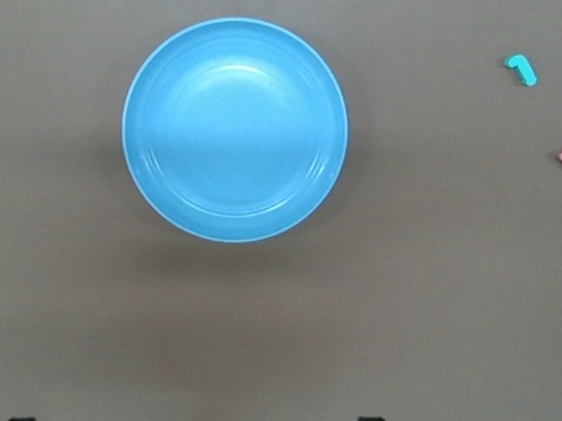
**Question:** How far into the scene is the blue plate at (236, 130), counting from the camera?
1) 492 millimeters
2) 142 millimeters
3) 265 millimeters
4) 916 millimeters
**Answer:** 1

**Question:** Measure how much further back point (445, 184) is relative to point (186, 39).
1) 35 millimeters
2) 51 millimeters
3) 24 millimeters
4) 74 millimeters
**Answer:** 4

**Question:** how far away is point (523, 411) from the camera in this shot
1) 321 millimeters
2) 168 millimeters
3) 88 millimeters
4) 614 millimeters
**Answer:** 4

